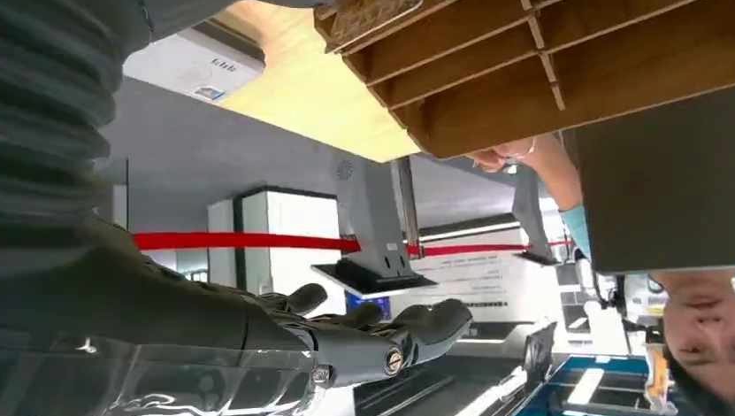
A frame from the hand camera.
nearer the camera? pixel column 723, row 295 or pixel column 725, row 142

Pixel column 725, row 142

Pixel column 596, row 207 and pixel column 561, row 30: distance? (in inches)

6.0 inches

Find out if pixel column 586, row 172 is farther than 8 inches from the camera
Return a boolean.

True

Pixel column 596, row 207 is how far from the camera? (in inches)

11.8 inches

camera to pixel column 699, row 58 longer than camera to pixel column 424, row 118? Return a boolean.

False

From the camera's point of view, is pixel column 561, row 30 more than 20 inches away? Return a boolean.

False

